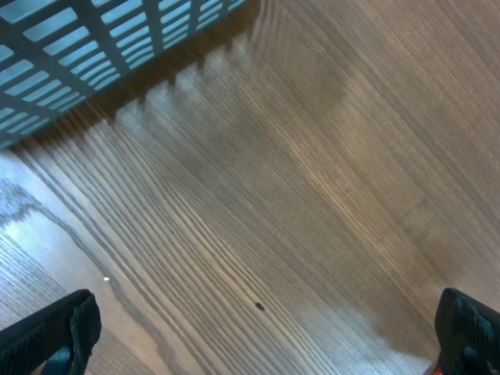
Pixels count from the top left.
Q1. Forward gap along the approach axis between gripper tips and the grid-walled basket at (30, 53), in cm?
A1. Close to 12.2 cm.

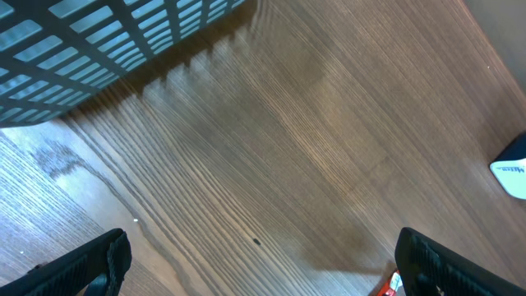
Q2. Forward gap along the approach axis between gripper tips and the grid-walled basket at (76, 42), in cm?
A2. Close to 12.2 cm.

